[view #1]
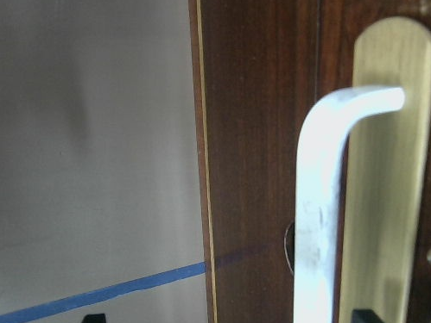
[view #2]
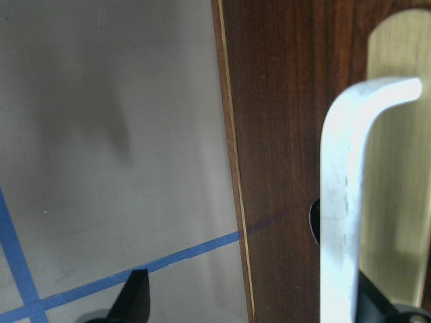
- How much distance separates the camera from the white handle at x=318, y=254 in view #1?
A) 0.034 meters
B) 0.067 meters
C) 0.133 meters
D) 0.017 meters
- C
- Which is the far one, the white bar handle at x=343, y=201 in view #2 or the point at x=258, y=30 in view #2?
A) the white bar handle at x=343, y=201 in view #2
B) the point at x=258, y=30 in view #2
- B
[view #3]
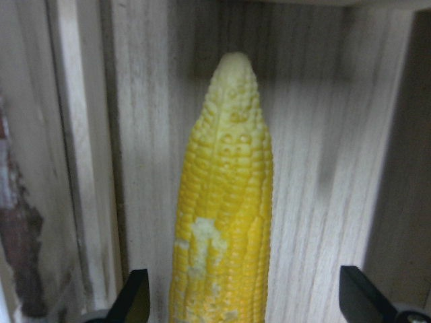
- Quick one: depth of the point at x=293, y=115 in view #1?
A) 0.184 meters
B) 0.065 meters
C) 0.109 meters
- A
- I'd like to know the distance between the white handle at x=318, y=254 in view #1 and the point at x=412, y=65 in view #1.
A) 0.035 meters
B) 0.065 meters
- B
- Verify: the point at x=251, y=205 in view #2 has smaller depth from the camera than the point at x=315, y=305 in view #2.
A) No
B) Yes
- A
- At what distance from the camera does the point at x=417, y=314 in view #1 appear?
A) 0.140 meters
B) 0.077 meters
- A
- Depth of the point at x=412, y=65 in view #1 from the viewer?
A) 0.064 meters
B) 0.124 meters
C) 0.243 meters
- B
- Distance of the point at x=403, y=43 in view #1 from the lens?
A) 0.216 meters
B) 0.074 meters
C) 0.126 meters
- C
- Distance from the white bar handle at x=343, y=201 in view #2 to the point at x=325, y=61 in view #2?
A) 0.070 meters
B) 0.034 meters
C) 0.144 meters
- A
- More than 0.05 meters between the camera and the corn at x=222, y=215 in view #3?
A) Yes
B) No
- A
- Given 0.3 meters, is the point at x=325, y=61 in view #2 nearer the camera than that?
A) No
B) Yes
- B
